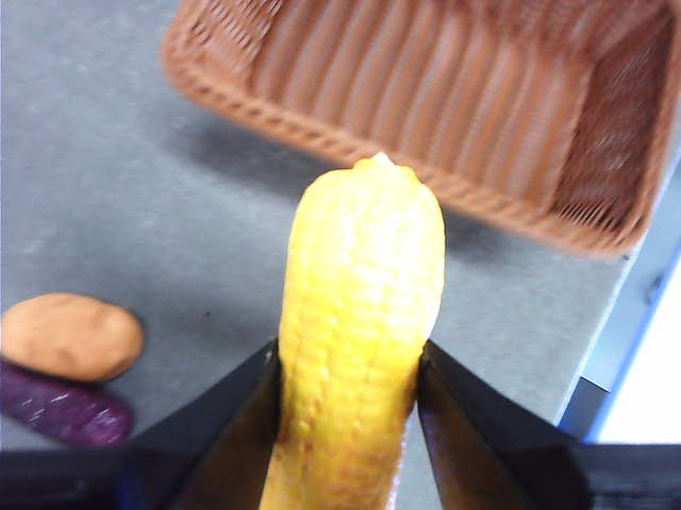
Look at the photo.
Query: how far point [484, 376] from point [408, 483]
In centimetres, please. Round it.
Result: As the crow flies, point [484, 376] to point [408, 483] is 9 centimetres.
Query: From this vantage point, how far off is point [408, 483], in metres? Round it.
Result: The depth of point [408, 483] is 0.32 metres.
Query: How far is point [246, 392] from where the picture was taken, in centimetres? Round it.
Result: Point [246, 392] has a depth from the camera of 9 centimetres.
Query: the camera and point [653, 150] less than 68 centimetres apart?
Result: Yes.
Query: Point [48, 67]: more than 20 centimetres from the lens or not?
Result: Yes.
